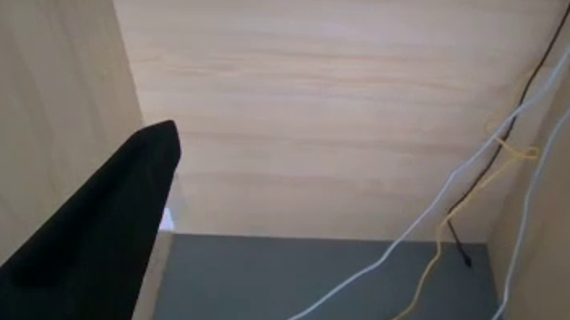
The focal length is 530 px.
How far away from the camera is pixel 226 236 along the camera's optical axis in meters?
1.336

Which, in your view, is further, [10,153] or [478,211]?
[478,211]

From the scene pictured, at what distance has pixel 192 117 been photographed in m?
1.059

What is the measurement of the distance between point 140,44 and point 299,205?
50.2 centimetres

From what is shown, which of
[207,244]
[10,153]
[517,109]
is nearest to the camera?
[10,153]

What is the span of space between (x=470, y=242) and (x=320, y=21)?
711 millimetres

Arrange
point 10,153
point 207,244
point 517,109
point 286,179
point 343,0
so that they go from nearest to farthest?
point 10,153 < point 343,0 < point 517,109 < point 286,179 < point 207,244

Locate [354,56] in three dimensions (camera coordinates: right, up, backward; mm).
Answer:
(125, 179, -929)

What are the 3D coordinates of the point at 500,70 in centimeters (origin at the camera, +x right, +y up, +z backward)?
(38.7, 15.8, -92.4)

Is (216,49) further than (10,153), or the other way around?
(216,49)

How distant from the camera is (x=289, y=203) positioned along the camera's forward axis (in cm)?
123.3

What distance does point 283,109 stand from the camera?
1029 mm

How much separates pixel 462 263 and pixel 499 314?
14.2 centimetres

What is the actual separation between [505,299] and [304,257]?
1.541ft

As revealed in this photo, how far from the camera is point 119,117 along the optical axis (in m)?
0.931

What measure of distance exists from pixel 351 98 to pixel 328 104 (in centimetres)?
4.6

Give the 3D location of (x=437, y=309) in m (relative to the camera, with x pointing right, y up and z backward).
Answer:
(0.349, -0.339, -1.187)

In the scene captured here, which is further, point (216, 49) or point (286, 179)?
point (286, 179)

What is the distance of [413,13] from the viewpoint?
86.0 cm

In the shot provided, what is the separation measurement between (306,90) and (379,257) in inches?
19.49

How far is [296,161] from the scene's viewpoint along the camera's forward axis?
3.709 ft

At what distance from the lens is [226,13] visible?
888 millimetres

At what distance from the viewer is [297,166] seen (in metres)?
1.143
